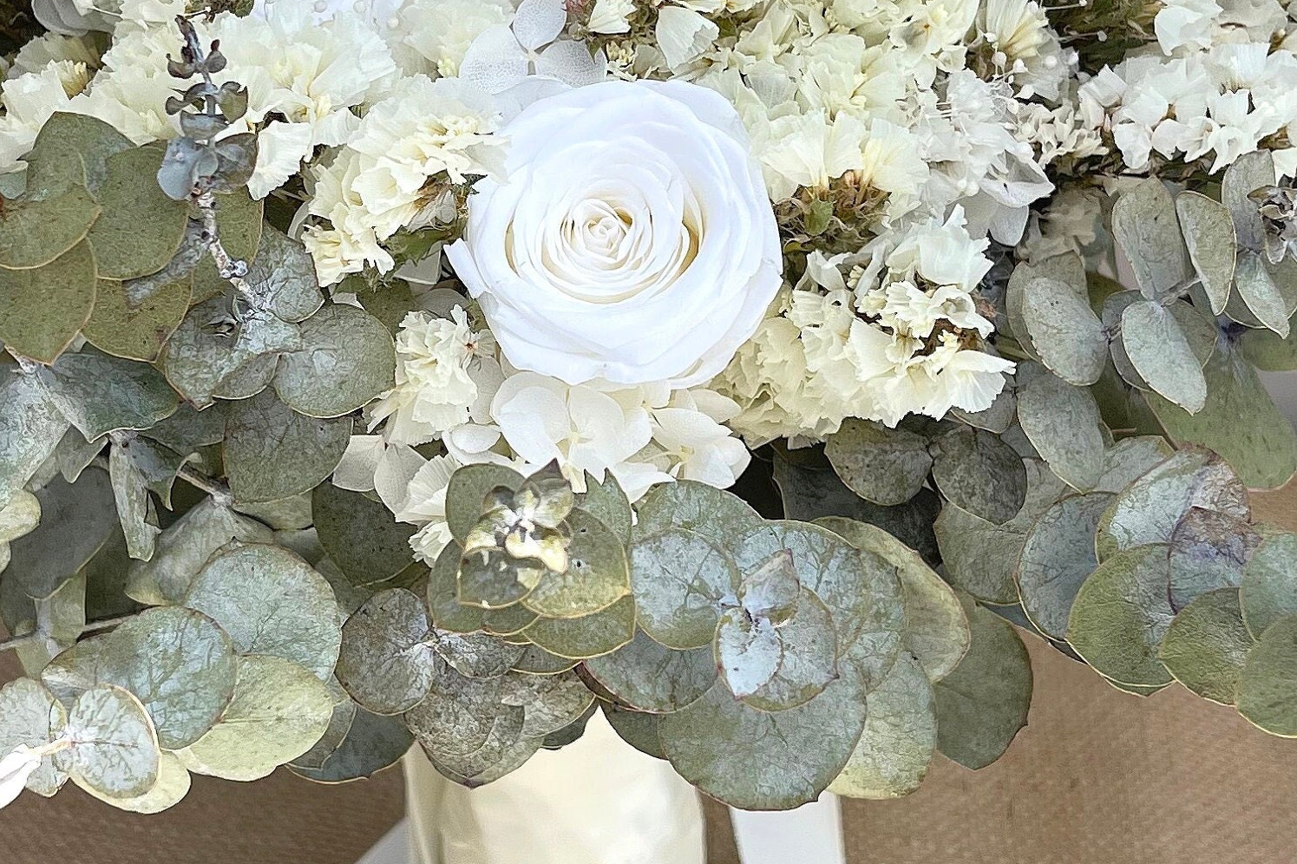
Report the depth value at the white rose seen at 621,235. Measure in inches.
Approx. 18.4 in.

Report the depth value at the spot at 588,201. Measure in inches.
Approx. 18.4 in.

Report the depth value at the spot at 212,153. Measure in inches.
Approx. 18.4 in.

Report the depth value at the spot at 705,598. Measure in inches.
Approx. 19.5 in.

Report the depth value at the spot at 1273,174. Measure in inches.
Approx. 20.4 in.

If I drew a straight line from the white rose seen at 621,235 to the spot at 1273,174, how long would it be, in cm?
Approx. 12.7 cm.

